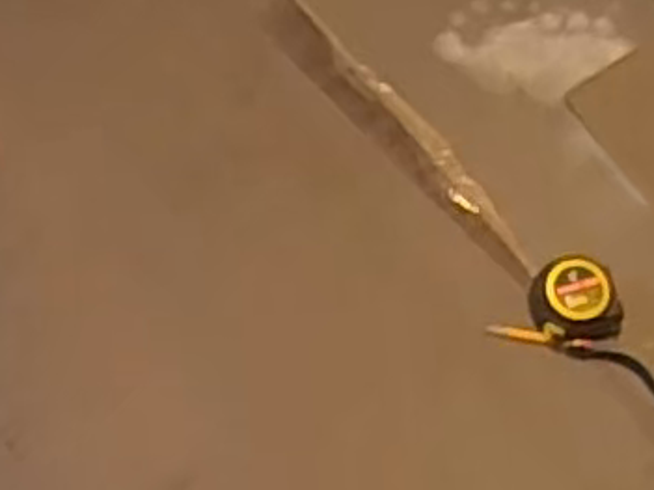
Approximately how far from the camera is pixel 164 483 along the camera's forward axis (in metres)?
0.959

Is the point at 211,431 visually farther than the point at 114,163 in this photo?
No

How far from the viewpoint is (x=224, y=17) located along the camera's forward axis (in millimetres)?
1138

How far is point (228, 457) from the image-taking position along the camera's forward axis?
972mm

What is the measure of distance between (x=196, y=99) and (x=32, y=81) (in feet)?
0.464

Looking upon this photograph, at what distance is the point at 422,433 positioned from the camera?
976 mm

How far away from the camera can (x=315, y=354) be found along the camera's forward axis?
1008mm

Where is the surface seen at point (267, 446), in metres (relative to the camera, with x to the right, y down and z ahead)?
(-0.045, 0.153, 0.976)

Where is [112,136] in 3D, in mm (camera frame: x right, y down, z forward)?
(-180, -91, 1099)

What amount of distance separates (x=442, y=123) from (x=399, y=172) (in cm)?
5.7

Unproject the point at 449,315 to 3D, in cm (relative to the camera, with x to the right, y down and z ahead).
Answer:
(9.8, 5.6, 101.5)

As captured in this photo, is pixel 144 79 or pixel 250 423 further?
pixel 144 79

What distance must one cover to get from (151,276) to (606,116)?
1.315ft

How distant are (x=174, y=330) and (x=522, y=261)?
284mm

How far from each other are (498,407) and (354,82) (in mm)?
313

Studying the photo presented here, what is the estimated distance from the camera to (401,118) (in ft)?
3.564

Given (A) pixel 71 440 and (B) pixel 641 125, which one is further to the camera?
(B) pixel 641 125

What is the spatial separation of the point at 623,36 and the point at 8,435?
60.8cm

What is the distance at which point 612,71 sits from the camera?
1.076m

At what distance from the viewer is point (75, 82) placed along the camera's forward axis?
3.673 ft

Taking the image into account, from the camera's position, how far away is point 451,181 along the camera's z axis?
1.062m
